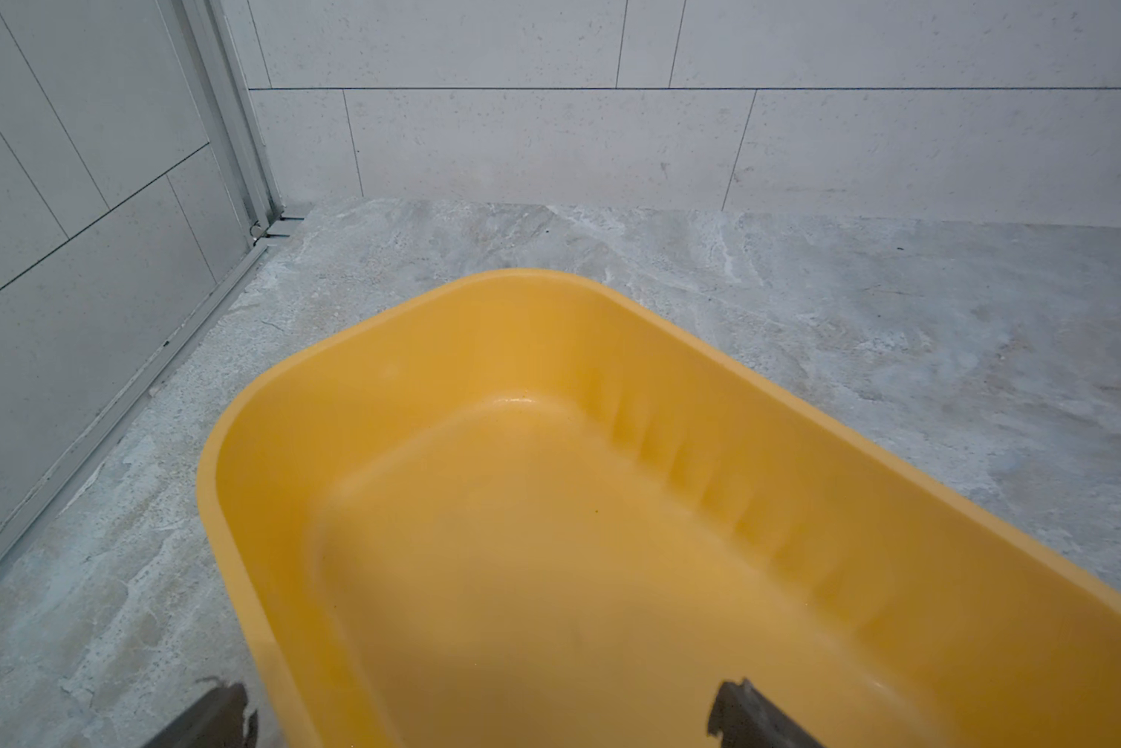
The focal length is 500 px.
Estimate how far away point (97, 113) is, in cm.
31.6
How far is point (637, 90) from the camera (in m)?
0.36
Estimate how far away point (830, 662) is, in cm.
16.2
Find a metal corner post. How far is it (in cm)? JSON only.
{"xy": [223, 105], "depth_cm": 40.4}
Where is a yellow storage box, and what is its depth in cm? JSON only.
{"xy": [639, 355], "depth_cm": 19.8}
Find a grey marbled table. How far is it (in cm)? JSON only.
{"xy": [873, 321], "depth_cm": 27.6}
